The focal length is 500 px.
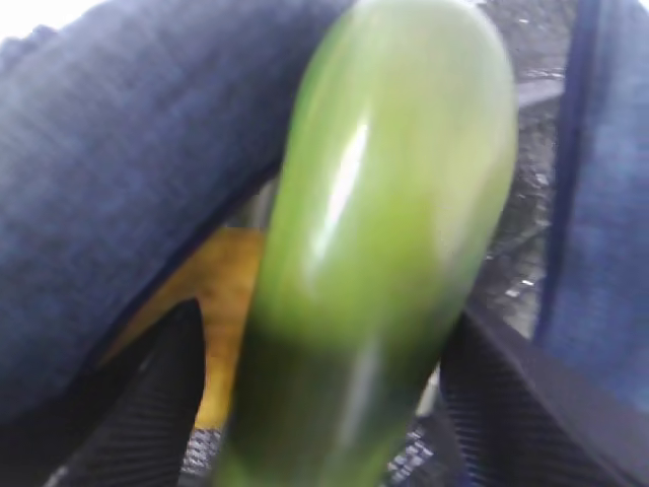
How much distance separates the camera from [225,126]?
0.298 ft

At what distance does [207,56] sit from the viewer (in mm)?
87

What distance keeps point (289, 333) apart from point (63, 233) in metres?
0.04

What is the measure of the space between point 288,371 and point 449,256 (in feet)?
0.12

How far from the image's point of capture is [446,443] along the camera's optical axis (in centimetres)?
21.8

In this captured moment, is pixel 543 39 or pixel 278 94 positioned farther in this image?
pixel 543 39

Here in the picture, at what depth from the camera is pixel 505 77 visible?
8.3cm

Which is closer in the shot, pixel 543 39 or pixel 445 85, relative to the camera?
pixel 445 85

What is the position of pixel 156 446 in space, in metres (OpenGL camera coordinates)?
(-0.031, -0.040, -0.090)

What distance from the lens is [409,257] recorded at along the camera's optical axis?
8.2 centimetres

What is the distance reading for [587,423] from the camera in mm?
70

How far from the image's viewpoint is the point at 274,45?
0.301 feet

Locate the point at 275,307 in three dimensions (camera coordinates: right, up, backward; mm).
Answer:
(-9, -15, -90)

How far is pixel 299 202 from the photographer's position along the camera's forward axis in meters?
0.08

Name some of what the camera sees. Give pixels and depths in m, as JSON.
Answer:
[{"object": "cucumber", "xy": [386, 232], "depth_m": 0.080}]

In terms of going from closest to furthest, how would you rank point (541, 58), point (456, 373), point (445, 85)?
1. point (445, 85)
2. point (456, 373)
3. point (541, 58)

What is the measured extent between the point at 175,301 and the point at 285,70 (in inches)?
2.19

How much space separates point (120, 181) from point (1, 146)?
0.67 inches
